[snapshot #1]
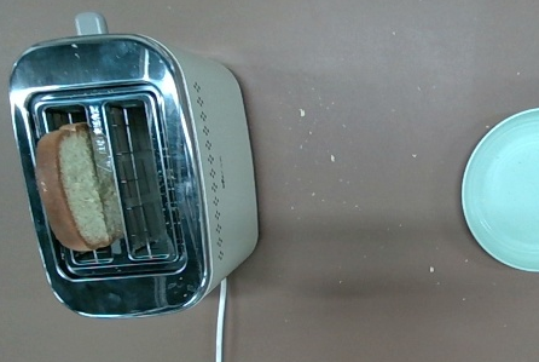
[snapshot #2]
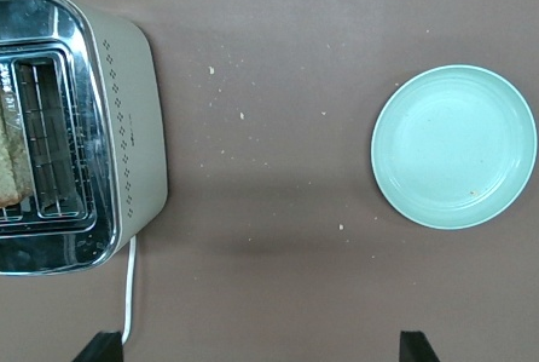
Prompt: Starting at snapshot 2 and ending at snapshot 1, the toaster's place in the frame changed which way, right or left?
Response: Right.

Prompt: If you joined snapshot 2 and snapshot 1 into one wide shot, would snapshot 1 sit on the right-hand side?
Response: No.

